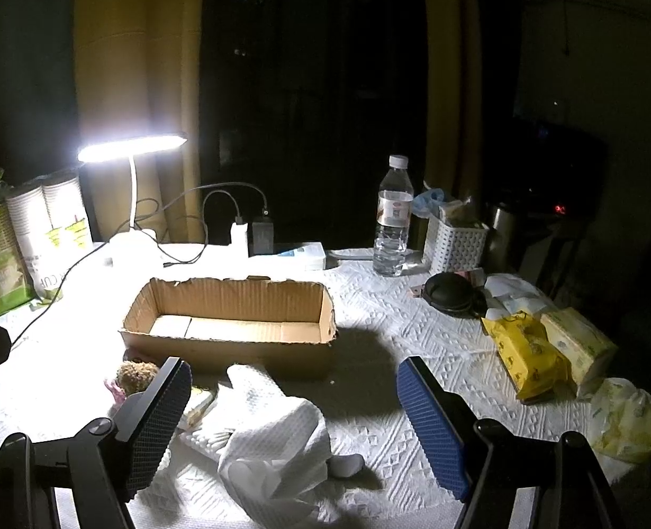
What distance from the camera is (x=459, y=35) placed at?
83.2cm

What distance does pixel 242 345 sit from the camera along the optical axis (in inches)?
13.23

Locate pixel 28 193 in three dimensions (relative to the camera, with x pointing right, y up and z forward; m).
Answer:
(-0.466, 0.119, 0.346)

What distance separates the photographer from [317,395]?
36.4 cm

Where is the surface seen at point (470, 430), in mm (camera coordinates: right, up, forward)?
(41, -45, 75)

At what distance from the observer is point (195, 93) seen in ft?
1.984

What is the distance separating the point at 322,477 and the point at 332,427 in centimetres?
8.5

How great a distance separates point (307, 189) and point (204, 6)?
58.3 cm

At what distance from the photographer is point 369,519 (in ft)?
0.754

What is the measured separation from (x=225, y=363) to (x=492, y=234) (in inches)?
21.77

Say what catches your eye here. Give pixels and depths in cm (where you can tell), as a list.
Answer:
- water bottle (392, 222)
- white towel (272, 434): 22.6 cm
- empty cardboard box (230, 323): 45.8 cm

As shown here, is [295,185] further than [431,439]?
Yes

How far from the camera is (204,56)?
61.2cm

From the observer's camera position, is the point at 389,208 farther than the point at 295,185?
No

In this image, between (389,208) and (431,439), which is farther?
(389,208)

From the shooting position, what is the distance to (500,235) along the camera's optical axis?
0.599 meters

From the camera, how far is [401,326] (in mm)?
489

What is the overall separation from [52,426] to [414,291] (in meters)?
0.590
